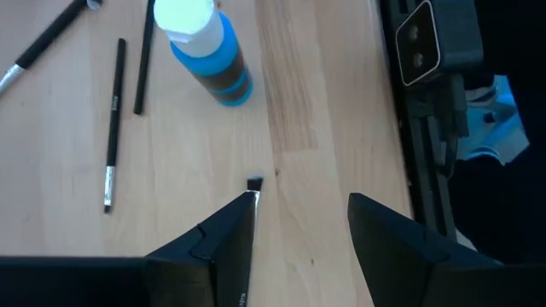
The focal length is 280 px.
Which of the blue bottle at x=209, y=51 and the black frame rail at x=426, y=103 has the smaller distance to the fingertips?
=> blue bottle
